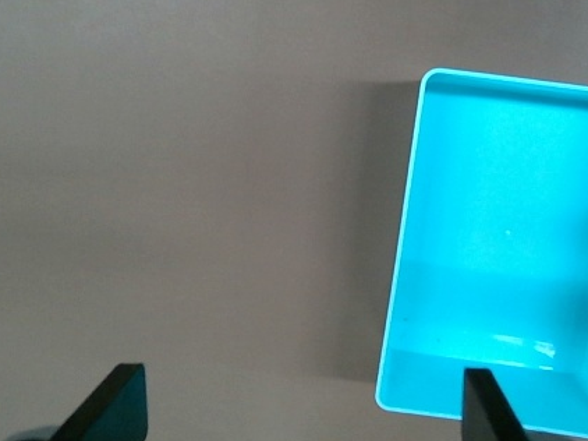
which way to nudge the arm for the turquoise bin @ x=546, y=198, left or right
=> Right.
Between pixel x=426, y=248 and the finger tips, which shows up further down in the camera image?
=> The finger tips.
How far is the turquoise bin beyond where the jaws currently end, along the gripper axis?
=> 372 millimeters.
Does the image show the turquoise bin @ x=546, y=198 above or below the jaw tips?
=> Above.
